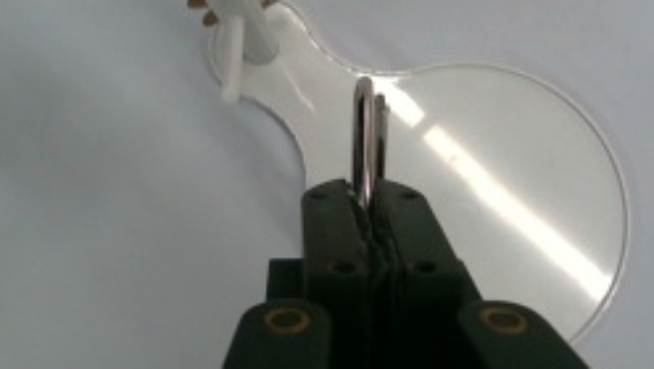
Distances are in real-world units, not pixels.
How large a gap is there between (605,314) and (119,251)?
0.889ft

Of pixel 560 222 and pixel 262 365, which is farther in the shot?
pixel 560 222

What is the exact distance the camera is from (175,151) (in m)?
0.33

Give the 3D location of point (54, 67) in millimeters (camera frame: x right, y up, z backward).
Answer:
(-163, 70, -337)

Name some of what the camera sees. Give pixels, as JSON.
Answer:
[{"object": "ring", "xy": [365, 141]}]

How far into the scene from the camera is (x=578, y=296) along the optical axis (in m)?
0.30

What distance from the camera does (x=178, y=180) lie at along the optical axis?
0.33 meters

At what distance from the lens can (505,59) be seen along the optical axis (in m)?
0.32

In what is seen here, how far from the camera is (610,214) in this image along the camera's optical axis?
11.90 inches

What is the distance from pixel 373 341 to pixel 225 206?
248 mm

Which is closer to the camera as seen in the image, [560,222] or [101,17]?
[560,222]

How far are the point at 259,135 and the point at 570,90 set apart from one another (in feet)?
0.57

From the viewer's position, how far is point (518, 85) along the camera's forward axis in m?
0.31

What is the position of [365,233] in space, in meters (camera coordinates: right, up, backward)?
(0.007, -0.009, -0.105)

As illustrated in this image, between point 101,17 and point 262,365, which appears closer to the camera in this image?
point 262,365

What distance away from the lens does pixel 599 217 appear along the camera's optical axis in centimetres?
30.2

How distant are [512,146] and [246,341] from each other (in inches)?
10.48

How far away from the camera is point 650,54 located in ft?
1.03
